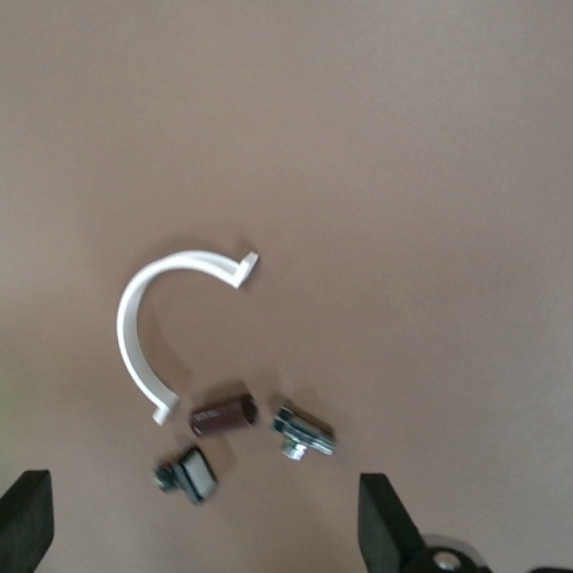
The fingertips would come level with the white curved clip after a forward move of 29.2 cm.
